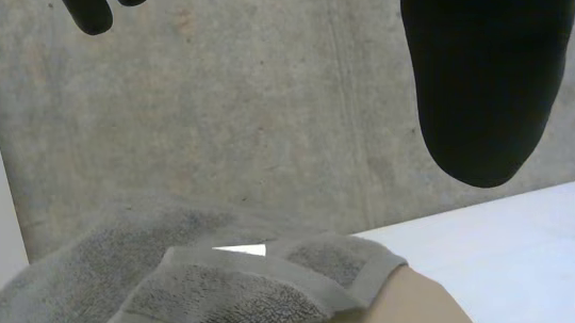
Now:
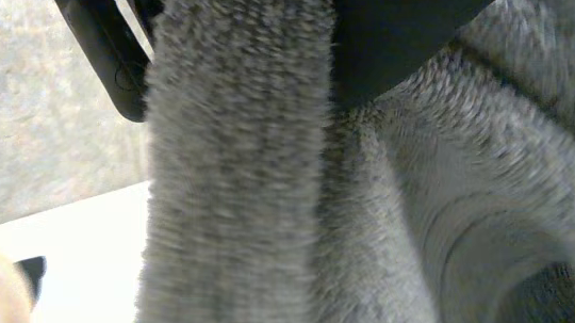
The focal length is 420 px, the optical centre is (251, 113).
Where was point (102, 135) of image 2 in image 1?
[334, 184]
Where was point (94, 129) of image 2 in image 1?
[327, 178]
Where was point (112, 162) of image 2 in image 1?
[342, 209]
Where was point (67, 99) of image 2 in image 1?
[305, 151]
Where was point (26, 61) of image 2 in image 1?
[273, 119]
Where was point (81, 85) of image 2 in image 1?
[316, 138]
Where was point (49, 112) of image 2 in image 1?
[290, 162]
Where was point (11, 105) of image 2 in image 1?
[261, 156]
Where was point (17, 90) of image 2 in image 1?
[267, 144]
